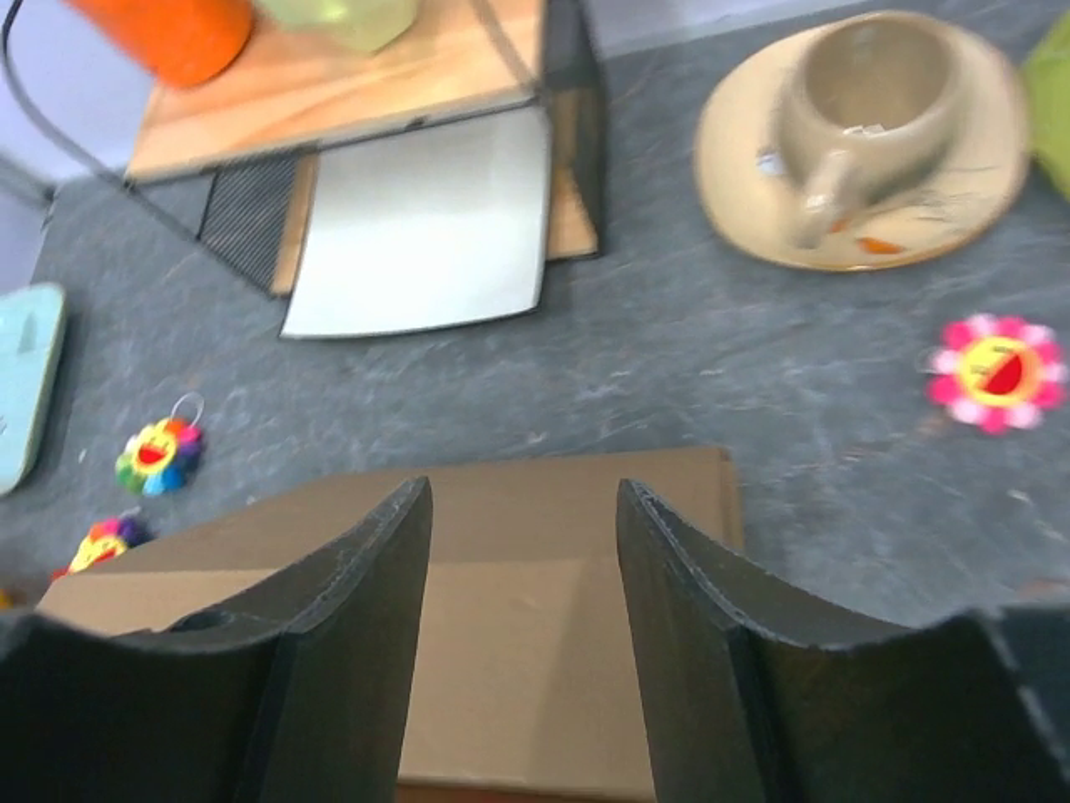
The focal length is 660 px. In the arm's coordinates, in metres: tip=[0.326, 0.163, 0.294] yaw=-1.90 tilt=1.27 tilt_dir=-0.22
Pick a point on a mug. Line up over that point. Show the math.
Mug: pixel (866, 112)
Where the gripper would land: (591, 542)
Error right in the image ≈ 0.146 m
Error up in the image ≈ 0.269 m
Image right, in the arm's axes = (cos(yaw), sin(yaw)) = (cos(-1.90), sin(-1.90)) = (-0.323, -0.946)
Image up, in the arm's axes = (-sin(yaw), cos(yaw)) = (0.946, -0.323)
Move = error right × image right + error up × image up = 0.146 × (-0.323, -0.946) + 0.269 × (0.946, -0.323) = (0.207, -0.225) m
Target = tip + move = (0.326, 0.163) + (0.207, -0.225) = (0.533, -0.062) m
Distance to move = √(0.207² + (-0.225)²) = 0.306 m
Lined up to begin with (within 0.02 m)? 0.306 ≥ 0.02, so no
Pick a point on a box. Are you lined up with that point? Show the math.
Box: pixel (525, 690)
Where the gripper would land: (591, 542)
Error right in the image ≈ -0.013 m
Error up in the image ≈ -0.042 m
Image right, in the arm's axes = (cos(yaw), sin(yaw)) = (cos(-1.90), sin(-1.90)) = (-0.323, -0.946)
Image up, in the arm's axes = (-sin(yaw), cos(yaw)) = (0.946, -0.323)
Move = error right × image right + error up × image up = -0.013 × (-0.323, -0.946) + (-0.042) × (0.946, -0.323) = (-0.036, 0.026) m
Target = tip + move = (0.326, 0.163) + (-0.036, 0.026) = (0.290, 0.189) m
Distance to move = √((-0.036)² + 0.026²) = 0.044 m
Lined up (within 0.02 m)? 0.044 ≥ 0.02, so no
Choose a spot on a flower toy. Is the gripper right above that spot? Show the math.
Flower toy: pixel (997, 367)
Where the gripper would land: (591, 542)
Error right in the image ≈ 0.190 m
Error up in the image ≈ 0.117 m
Image right, in the arm's axes = (cos(yaw), sin(yaw)) = (cos(-1.90), sin(-1.90)) = (-0.323, -0.946)
Image up, in the arm's axes = (-sin(yaw), cos(yaw)) = (0.946, -0.323)
Move = error right × image right + error up × image up = 0.190 × (-0.323, -0.946) + 0.117 × (0.946, -0.323) = (0.049, -0.218) m
Target = tip + move = (0.326, 0.163) + (0.049, -0.218) = (0.375, -0.055) m
Distance to move = √(0.049² + (-0.218)²) = 0.223 m
Lined up (within 0.02 m)? 0.223 ≥ 0.02, so no
